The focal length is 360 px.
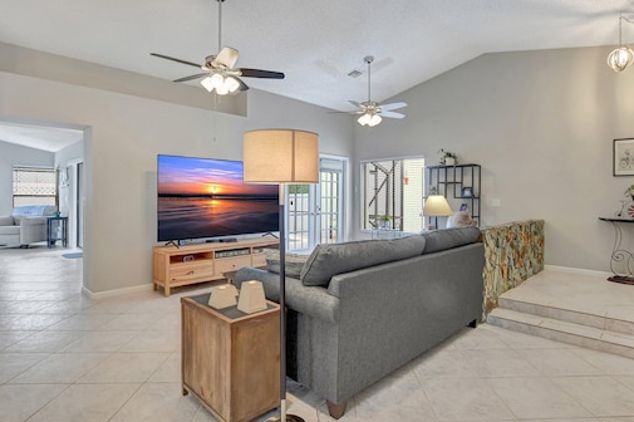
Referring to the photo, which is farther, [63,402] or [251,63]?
[251,63]

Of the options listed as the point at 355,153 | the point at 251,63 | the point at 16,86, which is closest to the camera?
the point at 16,86

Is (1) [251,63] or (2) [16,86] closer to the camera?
(2) [16,86]

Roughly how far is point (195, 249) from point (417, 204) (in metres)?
4.05

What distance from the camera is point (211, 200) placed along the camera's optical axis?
4.94m

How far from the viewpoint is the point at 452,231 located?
3.09 metres

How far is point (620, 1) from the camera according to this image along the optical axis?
3408 mm

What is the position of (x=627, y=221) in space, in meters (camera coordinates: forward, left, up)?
(4.30, -3.95, -0.13)

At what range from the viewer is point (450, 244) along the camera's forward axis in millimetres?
3010

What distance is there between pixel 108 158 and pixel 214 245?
1.64m

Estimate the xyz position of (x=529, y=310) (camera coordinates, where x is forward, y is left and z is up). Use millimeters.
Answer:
(3499, -2136, -997)

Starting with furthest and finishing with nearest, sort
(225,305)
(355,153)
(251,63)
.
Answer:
1. (355,153)
2. (251,63)
3. (225,305)

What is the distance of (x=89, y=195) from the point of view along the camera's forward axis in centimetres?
438

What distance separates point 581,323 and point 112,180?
5.29 m

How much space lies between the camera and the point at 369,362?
222cm

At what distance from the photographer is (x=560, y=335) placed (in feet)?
10.1

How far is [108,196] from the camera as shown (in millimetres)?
4480

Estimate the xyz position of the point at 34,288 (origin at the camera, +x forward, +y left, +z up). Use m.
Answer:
(5.10, 3.76, -1.02)

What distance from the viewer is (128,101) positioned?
456 cm

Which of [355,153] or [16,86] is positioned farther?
[355,153]

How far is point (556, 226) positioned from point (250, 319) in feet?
16.0

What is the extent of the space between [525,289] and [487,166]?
2.24 m

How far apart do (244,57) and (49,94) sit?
7.19ft
